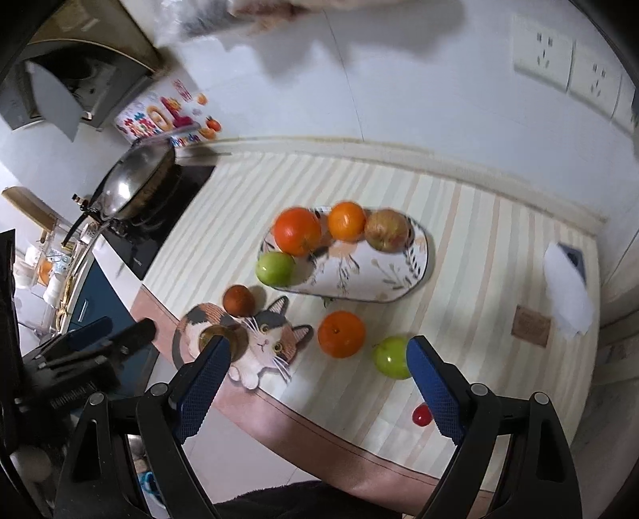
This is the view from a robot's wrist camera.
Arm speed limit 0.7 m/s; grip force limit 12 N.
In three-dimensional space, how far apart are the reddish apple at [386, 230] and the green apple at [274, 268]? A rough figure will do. approx. 164 mm
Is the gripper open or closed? It is open.
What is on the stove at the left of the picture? It is a pan with a lid.
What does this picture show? It shows a kitchen counter with a striped cover, some fruit, a patterned plate and a cat-shaped mat, seen from above with black gripper jaws in the foreground.
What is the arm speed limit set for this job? 0.7 m/s
